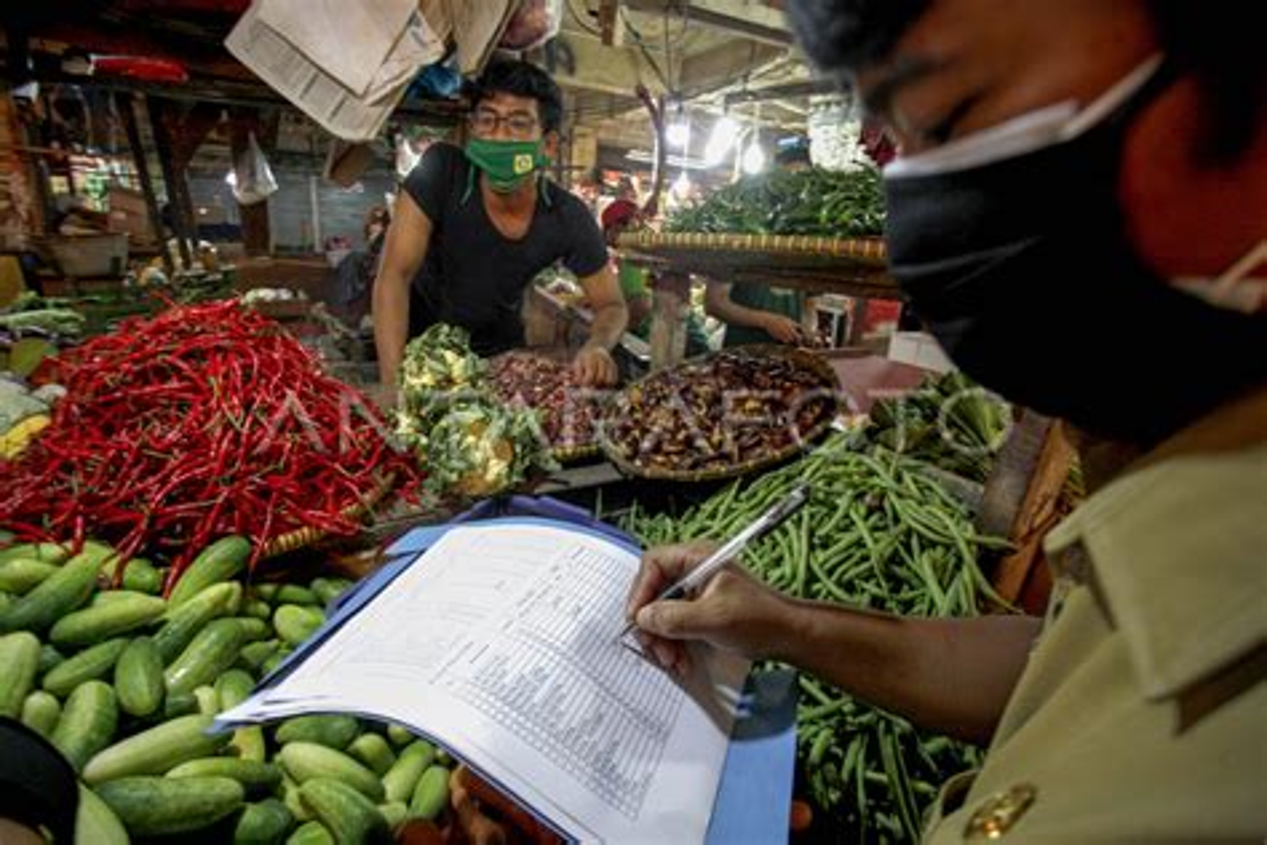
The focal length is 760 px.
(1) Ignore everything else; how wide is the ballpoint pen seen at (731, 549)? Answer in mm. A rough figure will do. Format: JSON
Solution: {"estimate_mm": 10}
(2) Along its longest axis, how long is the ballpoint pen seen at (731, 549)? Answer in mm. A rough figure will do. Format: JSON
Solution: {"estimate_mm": 135}
